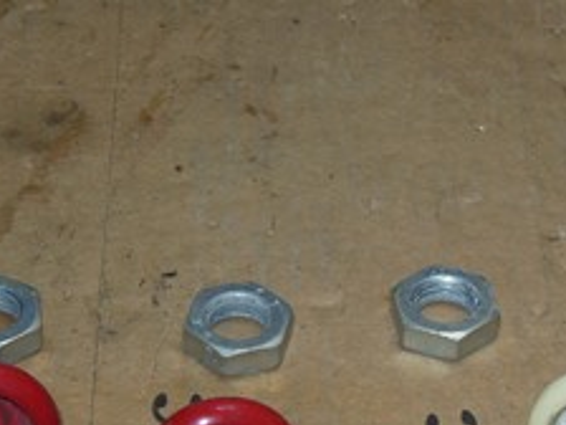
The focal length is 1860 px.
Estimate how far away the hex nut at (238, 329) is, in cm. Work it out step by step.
Edge pixels: (182, 329), (292, 329)
Physical span ≈ 2.6 cm
Apparent span = 292 − 182 = 110 px
Distance = focal length × physical span / apparent span = 1860 × 2.6 / 110 = 44.0 cm
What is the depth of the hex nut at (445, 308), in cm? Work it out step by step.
Edge pixels: (392, 314), (500, 314)
Physical span ≈ 2.6 cm
Apparent span = 500 − 392 = 108 px
Distance = focal length × physical span / apparent span = 1860 × 2.6 / 108 = 44.8 cm
